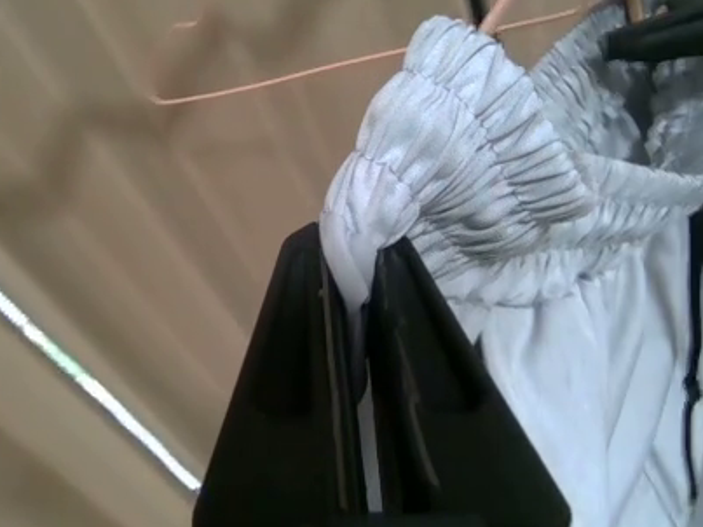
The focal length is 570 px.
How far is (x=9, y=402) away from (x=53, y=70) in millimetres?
417

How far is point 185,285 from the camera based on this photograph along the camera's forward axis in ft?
2.697

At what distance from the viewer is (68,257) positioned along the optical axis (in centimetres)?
69.1

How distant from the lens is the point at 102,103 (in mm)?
660

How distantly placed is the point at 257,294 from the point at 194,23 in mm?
412

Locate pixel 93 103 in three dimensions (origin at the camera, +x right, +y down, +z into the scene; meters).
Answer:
(-0.306, -0.190, 0.653)

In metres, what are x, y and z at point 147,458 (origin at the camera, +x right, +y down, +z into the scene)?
(-0.310, 0.297, 0.837)

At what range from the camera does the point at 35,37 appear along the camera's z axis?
58.2cm

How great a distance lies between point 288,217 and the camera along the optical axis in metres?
0.891

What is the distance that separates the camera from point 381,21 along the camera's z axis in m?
0.870

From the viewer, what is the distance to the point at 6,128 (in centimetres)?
59.9

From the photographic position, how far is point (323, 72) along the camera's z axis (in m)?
0.841

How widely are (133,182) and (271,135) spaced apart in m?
0.206

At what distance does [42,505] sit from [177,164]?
51.9cm

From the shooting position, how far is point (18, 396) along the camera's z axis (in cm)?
69.3

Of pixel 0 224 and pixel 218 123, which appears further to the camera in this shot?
pixel 218 123

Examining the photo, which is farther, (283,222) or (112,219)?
(283,222)

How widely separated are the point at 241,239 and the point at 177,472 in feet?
1.271

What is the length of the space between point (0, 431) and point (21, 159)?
0.366 metres

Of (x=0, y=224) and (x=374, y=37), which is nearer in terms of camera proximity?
(x=0, y=224)

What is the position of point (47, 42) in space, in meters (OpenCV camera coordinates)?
(-0.329, -0.240, 0.592)
